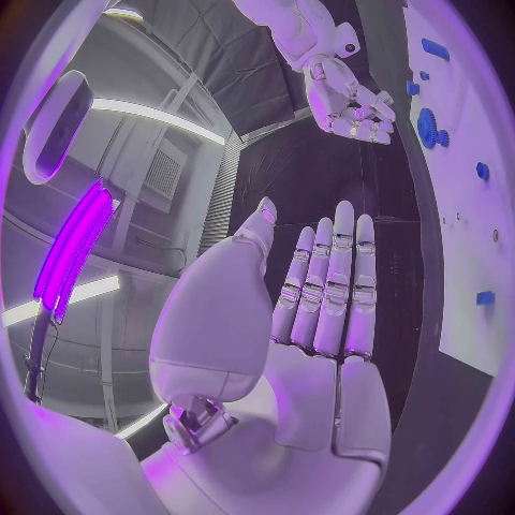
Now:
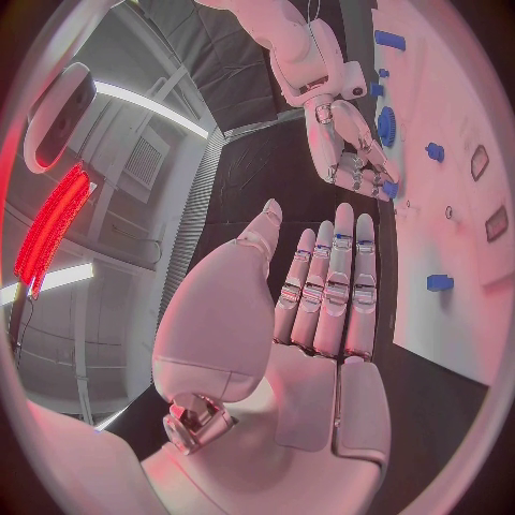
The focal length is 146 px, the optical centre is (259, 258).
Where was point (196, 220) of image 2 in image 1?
[219, 227]
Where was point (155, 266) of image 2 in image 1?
[179, 274]
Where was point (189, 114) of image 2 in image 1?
[203, 122]
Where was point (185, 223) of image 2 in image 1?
[207, 230]
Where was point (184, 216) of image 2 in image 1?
[206, 223]
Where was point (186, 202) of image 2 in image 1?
[207, 209]
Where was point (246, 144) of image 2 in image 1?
[264, 146]
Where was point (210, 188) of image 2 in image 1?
[231, 193]
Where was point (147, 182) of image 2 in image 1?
[167, 193]
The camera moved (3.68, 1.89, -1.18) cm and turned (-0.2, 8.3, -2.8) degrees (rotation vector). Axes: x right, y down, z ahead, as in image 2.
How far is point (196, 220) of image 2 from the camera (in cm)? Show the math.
Match in image 1: (219, 227)
Lens distortion: too large to triangulate
Estimated depth ≈ 122.6 cm
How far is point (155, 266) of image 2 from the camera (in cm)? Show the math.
Match in image 1: (179, 274)
Lens distortion: too large to triangulate
Estimated depth ≈ 136.2 cm
